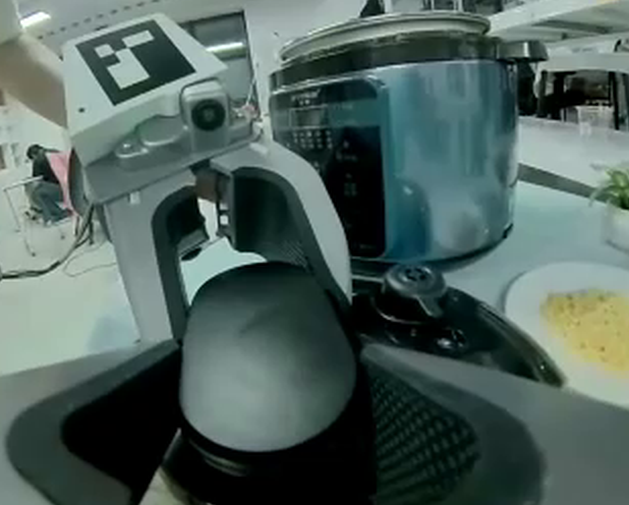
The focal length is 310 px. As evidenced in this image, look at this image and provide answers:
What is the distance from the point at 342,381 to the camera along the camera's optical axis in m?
0.089

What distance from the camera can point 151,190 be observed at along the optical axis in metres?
0.142

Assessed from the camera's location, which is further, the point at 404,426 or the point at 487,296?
the point at 487,296

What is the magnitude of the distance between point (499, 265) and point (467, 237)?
0.069 m

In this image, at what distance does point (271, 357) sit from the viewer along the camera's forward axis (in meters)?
0.092

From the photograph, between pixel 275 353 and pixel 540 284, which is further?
pixel 540 284

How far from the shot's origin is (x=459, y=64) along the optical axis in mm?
187

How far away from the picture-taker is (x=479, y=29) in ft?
0.648

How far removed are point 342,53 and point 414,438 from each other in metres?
0.223

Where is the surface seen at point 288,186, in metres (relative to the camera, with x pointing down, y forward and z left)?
(-0.035, 0.161, 0.014)

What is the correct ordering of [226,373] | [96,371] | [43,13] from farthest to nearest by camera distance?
1. [43,13]
2. [226,373]
3. [96,371]

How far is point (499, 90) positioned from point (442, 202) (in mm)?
102

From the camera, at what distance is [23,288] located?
5.671 ft

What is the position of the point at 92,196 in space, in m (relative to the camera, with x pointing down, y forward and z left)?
(-0.026, 0.131, 0.113)

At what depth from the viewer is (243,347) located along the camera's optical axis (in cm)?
9.3

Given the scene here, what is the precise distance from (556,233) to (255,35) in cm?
490.5

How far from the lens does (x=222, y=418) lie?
0.086 metres

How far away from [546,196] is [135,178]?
1.742 ft

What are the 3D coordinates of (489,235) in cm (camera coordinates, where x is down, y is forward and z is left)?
(-1.1, 25.9, -15.4)

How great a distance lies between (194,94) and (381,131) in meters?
0.128

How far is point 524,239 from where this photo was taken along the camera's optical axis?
322 millimetres

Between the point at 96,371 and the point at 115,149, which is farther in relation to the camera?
the point at 115,149

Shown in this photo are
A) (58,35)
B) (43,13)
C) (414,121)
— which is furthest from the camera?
(58,35)
